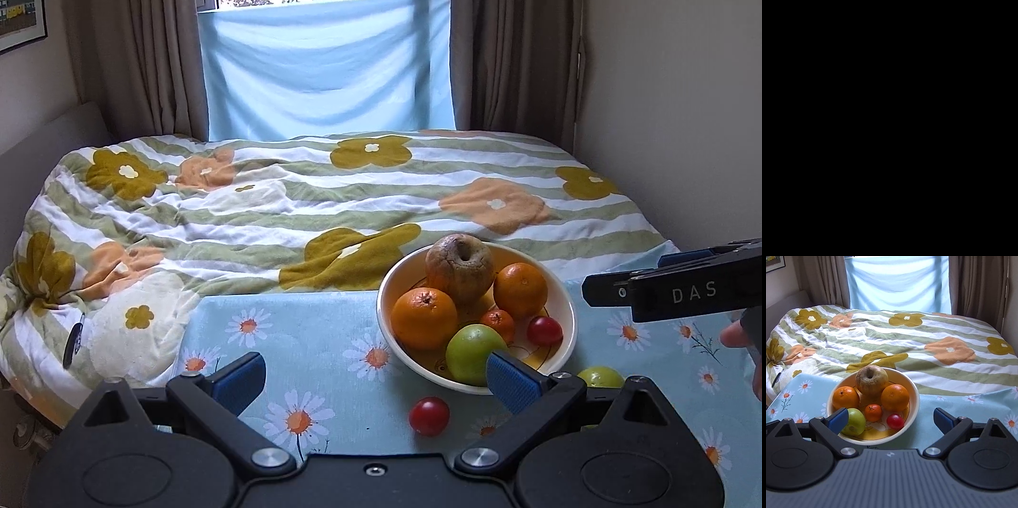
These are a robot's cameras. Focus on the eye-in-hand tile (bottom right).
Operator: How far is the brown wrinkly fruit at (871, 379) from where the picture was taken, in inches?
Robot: Maybe 11.7 in.
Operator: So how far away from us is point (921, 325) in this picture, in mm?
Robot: It's 948 mm away.
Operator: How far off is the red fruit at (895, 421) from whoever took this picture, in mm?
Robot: The camera is 262 mm from the red fruit at (895, 421).
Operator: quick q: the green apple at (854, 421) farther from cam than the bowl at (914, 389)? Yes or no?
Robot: No.
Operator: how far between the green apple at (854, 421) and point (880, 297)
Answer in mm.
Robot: 1509 mm
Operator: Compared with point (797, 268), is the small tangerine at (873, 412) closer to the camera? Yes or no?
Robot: Yes.
